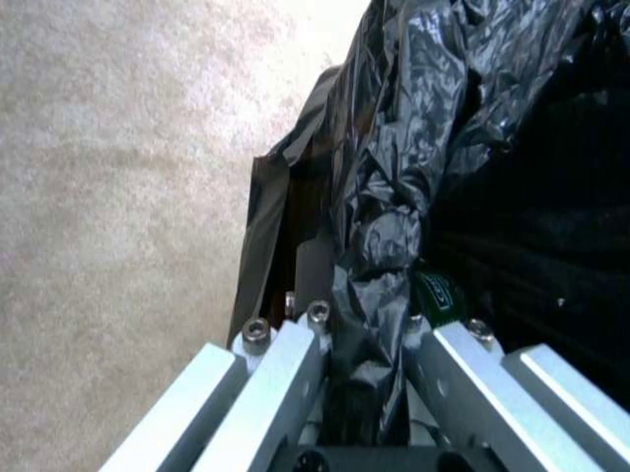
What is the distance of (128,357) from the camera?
15.74 inches

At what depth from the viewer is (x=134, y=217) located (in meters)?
0.46

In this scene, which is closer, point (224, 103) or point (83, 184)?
point (83, 184)

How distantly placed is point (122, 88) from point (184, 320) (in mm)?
310

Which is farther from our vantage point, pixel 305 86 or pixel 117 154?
pixel 305 86

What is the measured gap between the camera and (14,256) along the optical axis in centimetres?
37.9

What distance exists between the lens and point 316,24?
0.84 metres

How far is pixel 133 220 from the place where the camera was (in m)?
0.46

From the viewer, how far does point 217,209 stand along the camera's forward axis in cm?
52.6

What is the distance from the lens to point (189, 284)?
1.526 feet

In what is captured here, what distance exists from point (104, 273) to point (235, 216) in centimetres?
19.6

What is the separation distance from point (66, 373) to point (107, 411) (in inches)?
2.23

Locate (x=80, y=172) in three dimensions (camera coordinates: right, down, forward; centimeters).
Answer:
(-32.8, -6.6, 44.5)

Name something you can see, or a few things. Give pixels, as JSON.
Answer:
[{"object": "black bag", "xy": [381, 262]}]

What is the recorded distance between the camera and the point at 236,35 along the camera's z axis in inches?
27.12

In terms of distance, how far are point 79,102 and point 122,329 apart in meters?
0.28

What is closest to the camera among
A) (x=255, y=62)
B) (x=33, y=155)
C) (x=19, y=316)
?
(x=19, y=316)

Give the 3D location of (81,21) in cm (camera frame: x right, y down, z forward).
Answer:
(-39.0, -26.9, 53.2)
